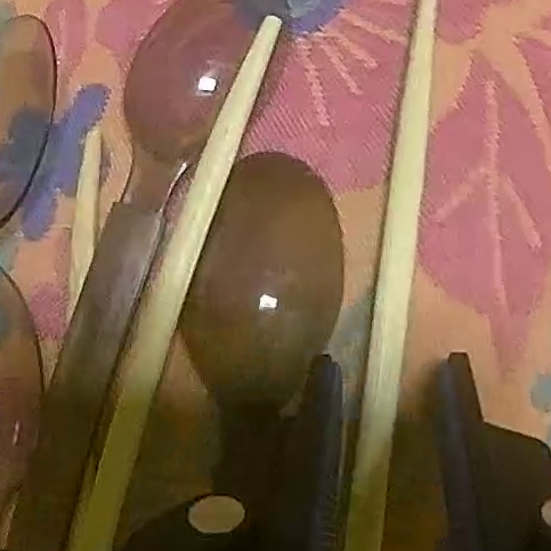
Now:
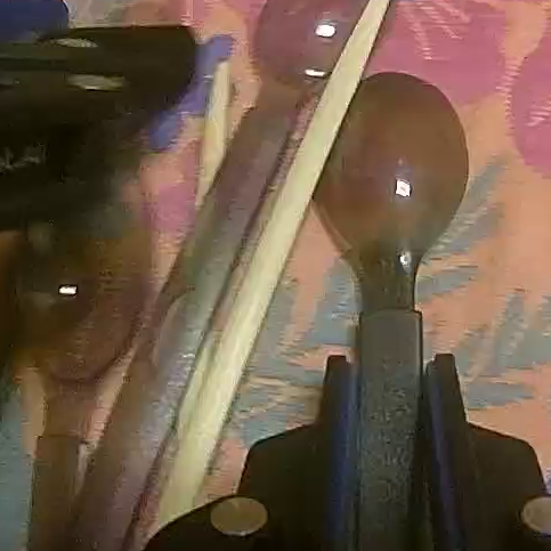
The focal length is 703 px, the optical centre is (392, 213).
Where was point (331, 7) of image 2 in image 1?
[214, 49]
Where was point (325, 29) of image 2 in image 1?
[205, 81]
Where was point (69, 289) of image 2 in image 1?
out of view
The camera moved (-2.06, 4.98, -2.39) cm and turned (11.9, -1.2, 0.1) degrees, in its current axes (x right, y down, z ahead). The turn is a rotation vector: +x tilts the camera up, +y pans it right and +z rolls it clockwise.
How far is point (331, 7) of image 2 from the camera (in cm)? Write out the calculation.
In image 1: (214, 49)
Lens distortion: too large to triangulate
Depth ≈ 18.1 cm
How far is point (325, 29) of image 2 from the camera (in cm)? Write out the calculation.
In image 1: (205, 81)
Lens distortion: too large to triangulate
Depth ≈ 17.6 cm
